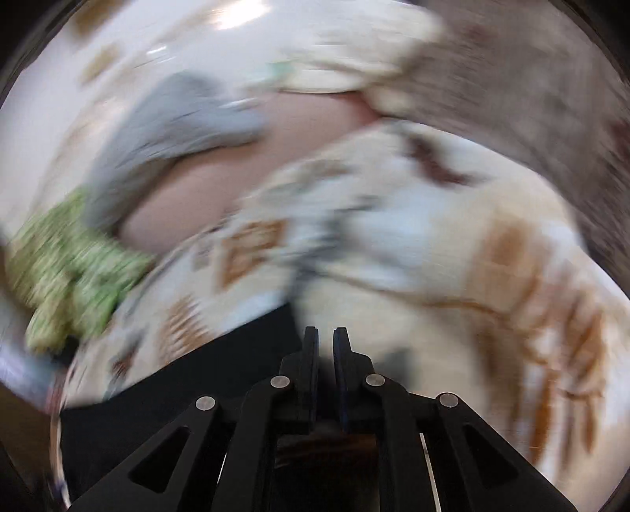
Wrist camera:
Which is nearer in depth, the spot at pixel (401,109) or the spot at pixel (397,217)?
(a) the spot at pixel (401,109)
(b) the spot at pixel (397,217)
(b) the spot at pixel (397,217)

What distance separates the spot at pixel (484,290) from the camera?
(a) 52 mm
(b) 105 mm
(b) 105 mm

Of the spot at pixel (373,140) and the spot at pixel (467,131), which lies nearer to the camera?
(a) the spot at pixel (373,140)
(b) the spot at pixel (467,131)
(b) the spot at pixel (467,131)

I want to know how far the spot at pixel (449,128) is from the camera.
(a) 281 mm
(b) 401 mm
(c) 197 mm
(a) 281 mm

